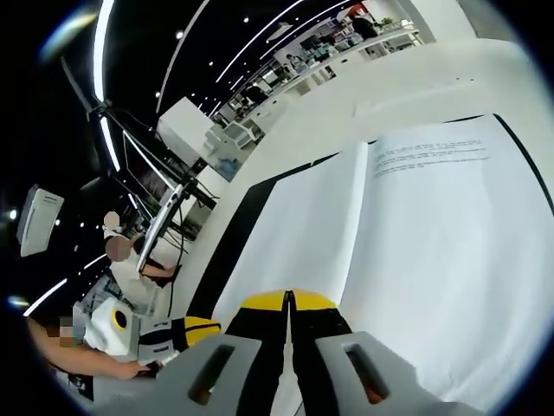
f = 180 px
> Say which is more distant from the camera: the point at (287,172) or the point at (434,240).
the point at (287,172)
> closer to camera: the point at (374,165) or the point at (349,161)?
the point at (374,165)
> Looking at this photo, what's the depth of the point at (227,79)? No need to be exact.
~4.09 m
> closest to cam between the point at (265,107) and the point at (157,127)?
the point at (265,107)
